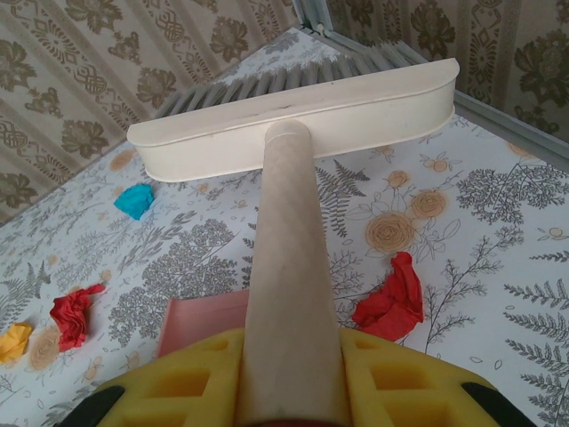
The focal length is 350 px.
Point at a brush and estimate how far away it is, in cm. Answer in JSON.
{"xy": [293, 120], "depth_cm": 15.0}
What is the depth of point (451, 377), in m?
0.067
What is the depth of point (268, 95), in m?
0.164
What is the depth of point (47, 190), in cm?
56.8
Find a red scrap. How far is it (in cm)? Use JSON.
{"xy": [72, 318], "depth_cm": 34.3}
